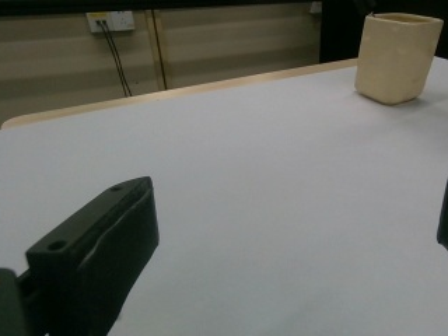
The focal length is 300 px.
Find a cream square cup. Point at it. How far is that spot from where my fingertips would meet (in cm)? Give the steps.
Where the fingertips would meet: at (295, 185), depth ≈ 11.2 cm
Cream square cup: at (399, 34), depth ≈ 37.4 cm
Forward = object depth − fingertip depth = 37.4 − 11.2 = 26.2 cm
Right of the fingertips ≈ 15.5 cm
Down from the fingertips ≈ -17.2 cm
Distance = √(forward² + right² + down²) = √(26.2² + 15.5² + (-17.2)²) = 35.0 cm
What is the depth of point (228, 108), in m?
0.410
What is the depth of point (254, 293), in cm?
18.4
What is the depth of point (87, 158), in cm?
30.3
